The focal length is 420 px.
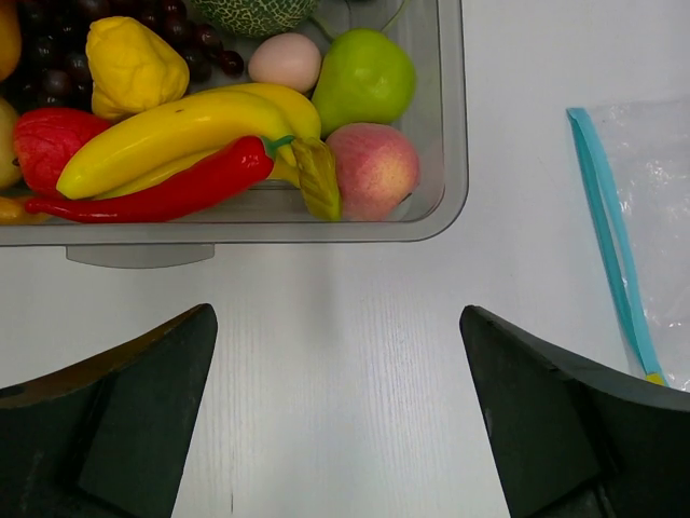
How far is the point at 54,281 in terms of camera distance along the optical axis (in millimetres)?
336

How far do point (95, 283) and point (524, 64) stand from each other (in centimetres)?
42.0

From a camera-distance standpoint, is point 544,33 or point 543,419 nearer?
point 543,419

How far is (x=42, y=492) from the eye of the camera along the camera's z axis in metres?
0.066

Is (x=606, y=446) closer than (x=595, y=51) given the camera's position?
Yes

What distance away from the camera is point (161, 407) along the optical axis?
104 mm

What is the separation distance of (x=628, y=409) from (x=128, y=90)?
328mm

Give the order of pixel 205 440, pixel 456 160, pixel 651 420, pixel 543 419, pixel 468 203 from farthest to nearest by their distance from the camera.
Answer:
pixel 468 203 > pixel 205 440 > pixel 456 160 > pixel 543 419 > pixel 651 420

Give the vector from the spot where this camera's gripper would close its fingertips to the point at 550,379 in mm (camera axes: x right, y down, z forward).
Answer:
(45, 5, -62)

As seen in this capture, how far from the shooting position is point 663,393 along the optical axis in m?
0.076

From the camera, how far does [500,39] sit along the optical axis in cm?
38.3

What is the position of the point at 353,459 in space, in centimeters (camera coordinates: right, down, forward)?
(0.5, 16.0, 34.1)

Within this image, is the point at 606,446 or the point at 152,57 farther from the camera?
the point at 152,57

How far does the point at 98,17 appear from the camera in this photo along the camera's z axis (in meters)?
0.295

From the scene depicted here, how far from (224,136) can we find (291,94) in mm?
63

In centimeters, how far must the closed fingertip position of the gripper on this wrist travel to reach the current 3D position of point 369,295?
20.6

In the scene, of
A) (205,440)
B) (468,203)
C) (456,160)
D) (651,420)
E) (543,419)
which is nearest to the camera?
(651,420)

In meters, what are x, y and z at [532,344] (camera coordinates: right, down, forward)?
(0.047, 0.021, 0.106)

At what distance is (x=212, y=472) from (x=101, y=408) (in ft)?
0.968

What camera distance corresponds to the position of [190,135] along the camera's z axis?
28.4 centimetres

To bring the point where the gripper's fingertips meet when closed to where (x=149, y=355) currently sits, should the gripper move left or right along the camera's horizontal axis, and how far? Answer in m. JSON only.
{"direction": "left", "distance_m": 0.045}

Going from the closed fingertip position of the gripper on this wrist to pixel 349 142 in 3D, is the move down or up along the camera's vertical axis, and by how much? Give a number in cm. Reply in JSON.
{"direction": "up", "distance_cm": 10.4}

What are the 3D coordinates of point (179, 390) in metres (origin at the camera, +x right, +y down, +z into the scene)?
(-0.046, 0.035, 0.116)

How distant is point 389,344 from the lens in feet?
1.154

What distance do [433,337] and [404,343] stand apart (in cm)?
2.6

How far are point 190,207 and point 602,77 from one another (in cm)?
38.4

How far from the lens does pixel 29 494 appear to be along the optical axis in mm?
64
